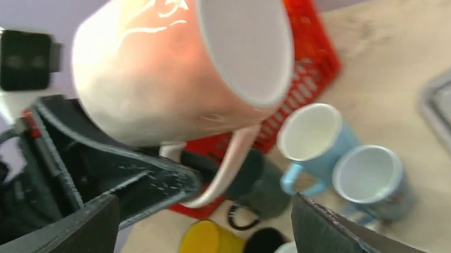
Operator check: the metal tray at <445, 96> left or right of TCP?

right

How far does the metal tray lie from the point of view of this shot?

42.0 centimetres

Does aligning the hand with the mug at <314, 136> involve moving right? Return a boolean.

true

